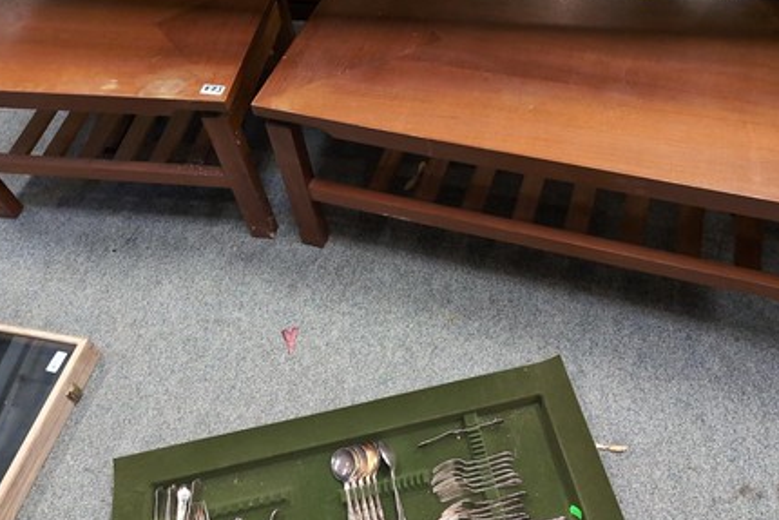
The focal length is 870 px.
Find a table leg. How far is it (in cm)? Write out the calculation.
Location: (298, 182)
Endpoints: (279, 124), (317, 245)
Apparent span = sqrt((317 - 279)^2 + (245 - 124)^2) = 127 px
Real span ≈ 22.2 cm
Distance = focal length * real span / apparent span = 870 * 22.2 / 127 = 152.1 cm
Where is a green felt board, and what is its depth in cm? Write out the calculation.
Location: (403, 423)
Endpoints: (116, 502), (598, 459)
Apparent span = sqrt((598 - 116)^2 + (502 - 459)^2) = 484 px
Real span ≈ 77.2 cm
Distance = focal length * real span / apparent span = 870 * 77.2 / 484 = 138.8 cm
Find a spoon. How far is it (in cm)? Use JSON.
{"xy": [392, 468], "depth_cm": 137.0}
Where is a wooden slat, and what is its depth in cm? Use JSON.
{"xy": [102, 169], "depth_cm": 162.2}
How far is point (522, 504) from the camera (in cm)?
133.1
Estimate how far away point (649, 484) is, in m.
1.375
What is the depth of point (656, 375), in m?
1.479
